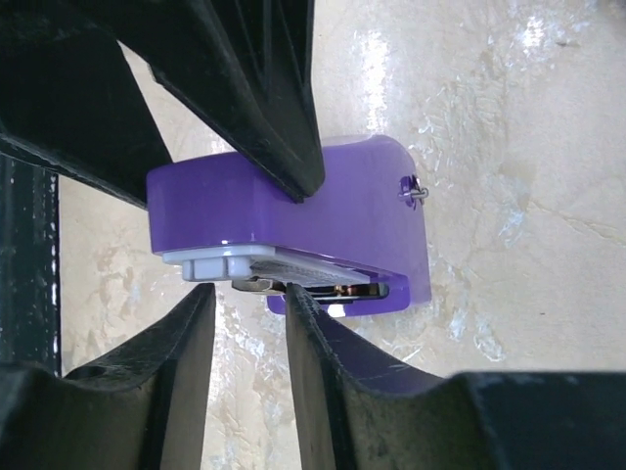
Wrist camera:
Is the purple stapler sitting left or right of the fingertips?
right
